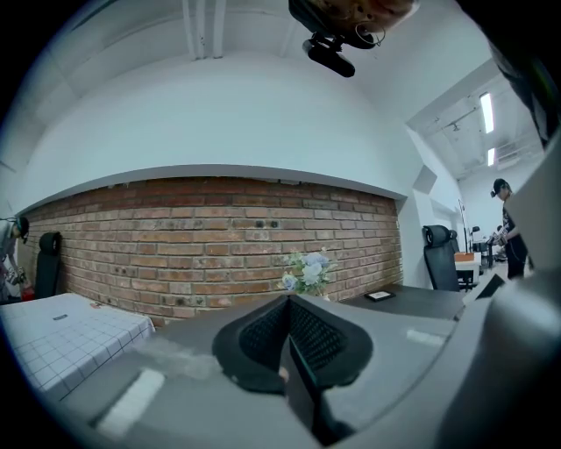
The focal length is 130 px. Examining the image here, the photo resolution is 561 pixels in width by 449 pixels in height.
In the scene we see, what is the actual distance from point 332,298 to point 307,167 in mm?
682

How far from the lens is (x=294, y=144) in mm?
572

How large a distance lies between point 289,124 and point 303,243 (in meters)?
0.626

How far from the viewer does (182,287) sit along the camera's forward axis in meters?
0.470

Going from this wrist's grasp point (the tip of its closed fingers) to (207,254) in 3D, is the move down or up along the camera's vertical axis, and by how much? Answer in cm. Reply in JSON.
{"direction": "down", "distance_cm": 7.3}

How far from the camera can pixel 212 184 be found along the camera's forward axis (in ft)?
1.900

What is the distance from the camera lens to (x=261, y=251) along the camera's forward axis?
1.941 feet

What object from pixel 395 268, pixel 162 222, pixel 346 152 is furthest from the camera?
pixel 395 268

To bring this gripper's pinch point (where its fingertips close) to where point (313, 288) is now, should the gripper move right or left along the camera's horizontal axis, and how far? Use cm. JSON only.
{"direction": "right", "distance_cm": 10.0}

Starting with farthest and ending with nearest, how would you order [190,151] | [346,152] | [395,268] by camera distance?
[395,268]
[346,152]
[190,151]

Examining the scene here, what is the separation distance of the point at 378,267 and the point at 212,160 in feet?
3.668

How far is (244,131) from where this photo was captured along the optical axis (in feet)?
1.695

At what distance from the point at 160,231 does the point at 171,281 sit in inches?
9.31

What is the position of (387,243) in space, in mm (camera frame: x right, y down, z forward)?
(777, 128, 822)

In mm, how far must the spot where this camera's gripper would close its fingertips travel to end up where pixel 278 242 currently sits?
511

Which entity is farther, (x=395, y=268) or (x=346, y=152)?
(x=395, y=268)

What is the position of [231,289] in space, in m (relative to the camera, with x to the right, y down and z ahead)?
(-0.223, 0.281, 0.527)

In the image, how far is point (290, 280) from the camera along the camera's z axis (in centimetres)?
41.8

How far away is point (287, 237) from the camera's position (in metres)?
0.634

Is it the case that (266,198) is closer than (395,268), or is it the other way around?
(266,198)

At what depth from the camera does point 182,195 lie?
53.4cm

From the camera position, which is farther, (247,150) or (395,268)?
(395,268)

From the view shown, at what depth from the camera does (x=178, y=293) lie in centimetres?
45.8

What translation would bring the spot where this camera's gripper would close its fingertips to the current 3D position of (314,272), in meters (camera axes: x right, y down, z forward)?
(0.097, 0.101, 0.311)

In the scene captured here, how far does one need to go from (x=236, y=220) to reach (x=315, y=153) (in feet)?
1.648

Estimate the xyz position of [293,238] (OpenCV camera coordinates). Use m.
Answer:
(0.052, 0.063, 0.641)

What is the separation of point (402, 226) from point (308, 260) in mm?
983
